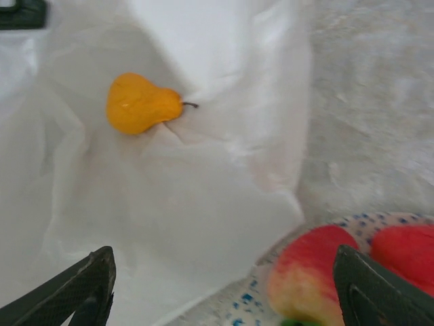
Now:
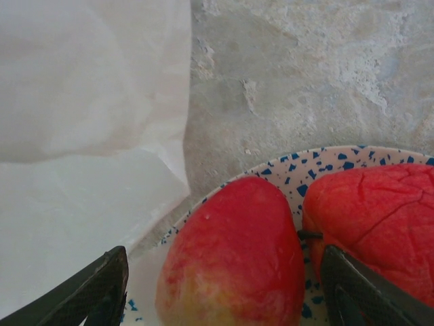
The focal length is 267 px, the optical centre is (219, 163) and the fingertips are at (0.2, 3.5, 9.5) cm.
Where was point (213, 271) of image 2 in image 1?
[308, 268]
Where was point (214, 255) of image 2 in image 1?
[308, 260]
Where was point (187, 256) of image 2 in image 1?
[292, 259]
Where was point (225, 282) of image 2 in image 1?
[315, 274]
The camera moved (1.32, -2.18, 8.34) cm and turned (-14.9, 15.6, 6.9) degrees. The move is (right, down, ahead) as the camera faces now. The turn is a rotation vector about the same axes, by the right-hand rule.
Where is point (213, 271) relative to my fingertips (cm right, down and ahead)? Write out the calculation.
Match in image 1: (308, 268)
Lens distortion: small
Corrected for the turn = (308, 268) rotated by (14.9, -15.6, -6.9) degrees = (236, 184)
Parallax in y = 184 - 271 = -87 px
Pixels from centre = 184 - 163 = 21 px
Depth = (focal length * move down - pixels from centre * move ahead) / parallax = (267 * (-2.18) - 21 * 8.34) / (-87) = (-582.06 - 175.14) / (-87) = -757.2 / (-87) = 8.7 cm
Right of the camera = (x - centre x) * depth / focal length = (213 - 219) * 8.7 / 267 = -0.2 cm
Down from the camera = (y - centre y) * depth / focal length = (271 - 163) * 8.7 / 267 = 3.5 cm
Offset = (right, down, depth) - fingertips = (-0.2, 3.5, 8.7) - (0.2, 3.5, 9.5) = (-0.4, 0.0, -0.8) cm
Between the fingers? yes
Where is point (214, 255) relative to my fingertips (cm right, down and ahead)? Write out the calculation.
Match in image 1: (308, 260)
Lens distortion: small
Corrected for the turn = (308, 260) rotated by (14.9, -15.6, -6.9) degrees = (235, 178)
Parallax in y = 178 - 255 = -77 px
Pixels from centre = 178 - 163 = 15 px
Depth = (focal length * move down - pixels from centre * move ahead) / parallax = (267 * (-2.18) - 15 * 8.34) / (-77) = (-582.06 - 125.1) / (-77) = -707.16 / (-77) = 9.2 cm
Right of the camera = (x - centre x) * depth / focal length = (214 - 219) * 9.2 / 267 = -0.2 cm
Down from the camera = (y - centre y) * depth / focal length = (255 - 163) * 9.2 / 267 = 3.2 cm
Offset = (right, down, depth) - fingertips = (-0.2, 3.2, 9.2) - (0.2, 3.5, 9.5) = (-0.4, -0.3, -0.3) cm
Between the fingers? yes
